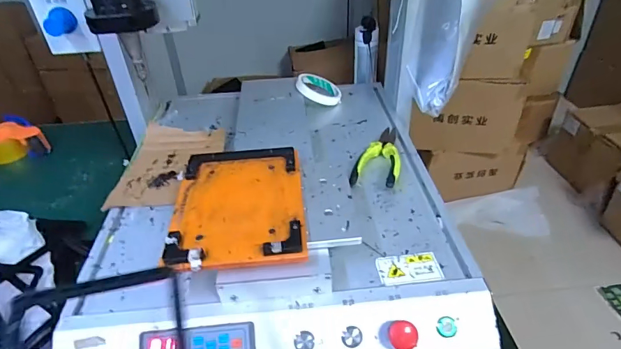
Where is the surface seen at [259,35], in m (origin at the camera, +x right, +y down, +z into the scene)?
(-0.286, -0.776, 2.202)

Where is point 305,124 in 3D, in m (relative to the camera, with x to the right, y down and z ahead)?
(-0.009, -0.084, 0.668)

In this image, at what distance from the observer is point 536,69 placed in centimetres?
186.2

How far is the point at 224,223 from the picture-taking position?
1.484 feet

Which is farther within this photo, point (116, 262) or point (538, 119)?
point (538, 119)

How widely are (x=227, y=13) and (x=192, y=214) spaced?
1889 mm

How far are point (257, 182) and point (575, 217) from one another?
5.558ft

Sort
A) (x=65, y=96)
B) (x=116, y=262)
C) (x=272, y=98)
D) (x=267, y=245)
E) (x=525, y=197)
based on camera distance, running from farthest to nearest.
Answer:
(x=65, y=96)
(x=525, y=197)
(x=272, y=98)
(x=116, y=262)
(x=267, y=245)

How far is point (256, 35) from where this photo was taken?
86.63 inches

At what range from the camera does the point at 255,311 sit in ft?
1.38

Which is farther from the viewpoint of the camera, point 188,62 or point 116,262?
point 188,62

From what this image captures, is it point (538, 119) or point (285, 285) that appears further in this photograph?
point (538, 119)

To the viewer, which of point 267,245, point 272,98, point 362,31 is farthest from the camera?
point 362,31

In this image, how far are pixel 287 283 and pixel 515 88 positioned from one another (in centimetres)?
135.2

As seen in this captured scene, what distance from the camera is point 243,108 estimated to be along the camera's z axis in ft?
2.34

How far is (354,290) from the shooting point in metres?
0.43

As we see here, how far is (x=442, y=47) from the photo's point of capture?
2.039 ft

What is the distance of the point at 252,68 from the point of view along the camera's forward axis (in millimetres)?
2312

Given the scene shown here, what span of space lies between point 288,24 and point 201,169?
1.83 metres

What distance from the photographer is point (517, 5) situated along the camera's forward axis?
1.31 m

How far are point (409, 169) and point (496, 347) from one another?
27.0 cm

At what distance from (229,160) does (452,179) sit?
55.17 inches

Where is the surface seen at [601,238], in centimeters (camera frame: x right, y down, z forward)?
(119.1, 26.2, 162.0)
